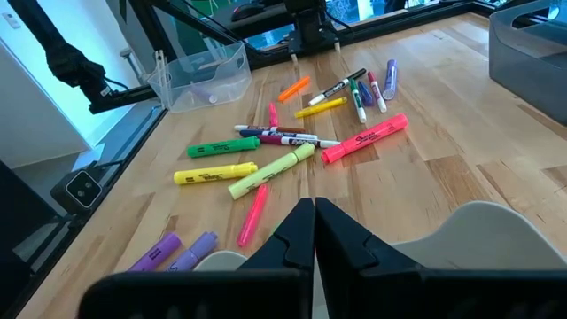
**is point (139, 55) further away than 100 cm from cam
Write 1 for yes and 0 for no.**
1

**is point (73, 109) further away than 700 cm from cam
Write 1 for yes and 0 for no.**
0

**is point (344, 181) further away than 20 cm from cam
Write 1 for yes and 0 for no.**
1

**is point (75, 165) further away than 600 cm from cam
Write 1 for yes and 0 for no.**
0

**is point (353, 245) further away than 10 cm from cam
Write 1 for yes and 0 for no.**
0

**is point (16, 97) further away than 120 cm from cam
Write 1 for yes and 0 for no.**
1

